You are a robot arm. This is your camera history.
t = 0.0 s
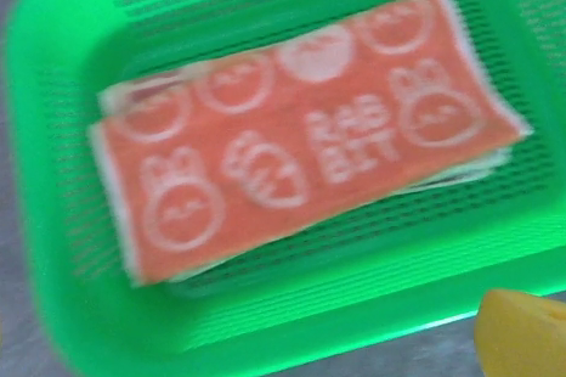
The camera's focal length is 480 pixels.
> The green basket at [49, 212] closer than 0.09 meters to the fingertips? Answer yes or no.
No
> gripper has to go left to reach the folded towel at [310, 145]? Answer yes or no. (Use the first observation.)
No
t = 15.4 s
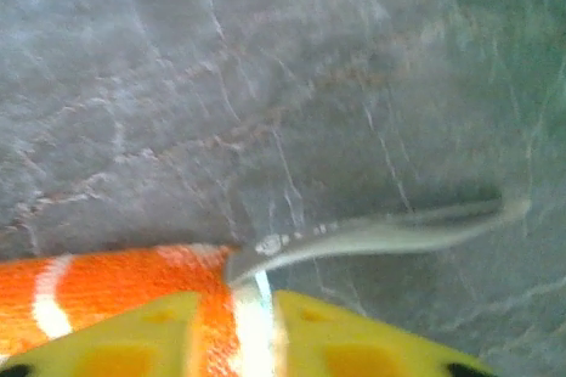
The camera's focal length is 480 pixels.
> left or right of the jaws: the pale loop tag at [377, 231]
right
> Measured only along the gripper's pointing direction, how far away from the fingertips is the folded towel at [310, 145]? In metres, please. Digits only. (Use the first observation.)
0.204
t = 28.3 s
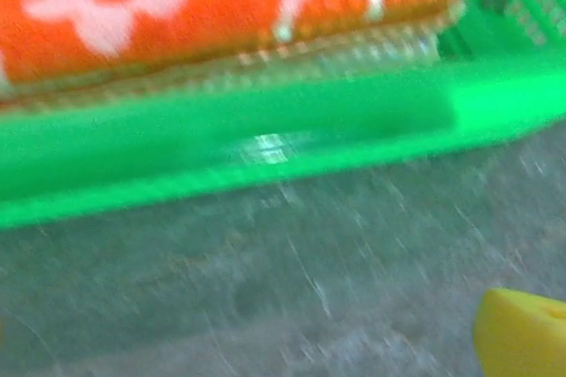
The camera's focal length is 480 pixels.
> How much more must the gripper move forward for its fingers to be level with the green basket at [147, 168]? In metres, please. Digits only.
0.009
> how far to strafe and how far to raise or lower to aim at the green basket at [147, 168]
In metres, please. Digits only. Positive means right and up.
[-0.017, 0.028]
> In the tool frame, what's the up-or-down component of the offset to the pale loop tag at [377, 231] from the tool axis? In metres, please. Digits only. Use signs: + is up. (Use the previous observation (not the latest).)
0.005
